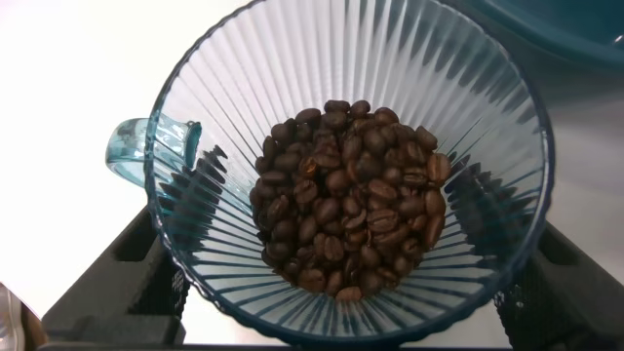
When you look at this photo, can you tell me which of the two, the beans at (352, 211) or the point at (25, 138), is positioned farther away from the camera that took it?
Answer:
The point at (25, 138).
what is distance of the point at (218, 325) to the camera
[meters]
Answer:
0.156 meters.
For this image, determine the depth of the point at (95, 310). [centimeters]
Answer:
6.5 centimeters.
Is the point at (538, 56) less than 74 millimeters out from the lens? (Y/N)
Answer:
N.
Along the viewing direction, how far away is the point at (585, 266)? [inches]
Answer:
3.0 inches.
